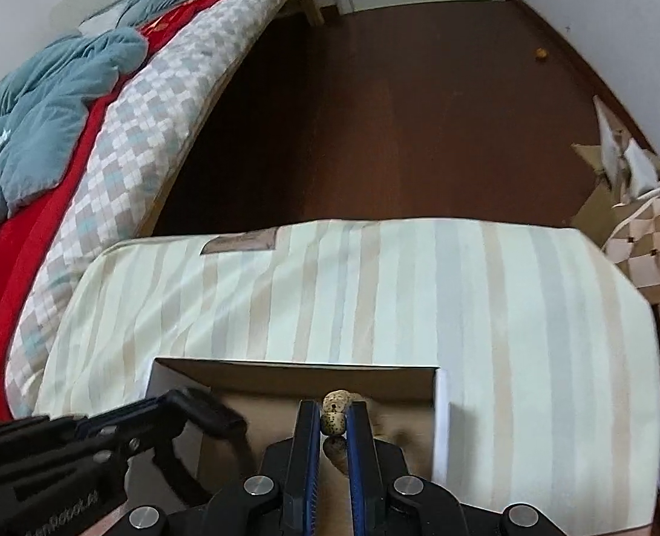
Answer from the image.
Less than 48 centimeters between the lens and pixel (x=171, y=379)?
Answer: yes
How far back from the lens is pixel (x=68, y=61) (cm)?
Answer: 67.6 centimeters
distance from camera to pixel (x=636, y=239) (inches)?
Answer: 16.8 inches
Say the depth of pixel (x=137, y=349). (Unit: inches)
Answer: 12.0 inches
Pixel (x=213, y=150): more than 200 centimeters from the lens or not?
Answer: no
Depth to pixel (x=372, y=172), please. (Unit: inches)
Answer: 39.0 inches
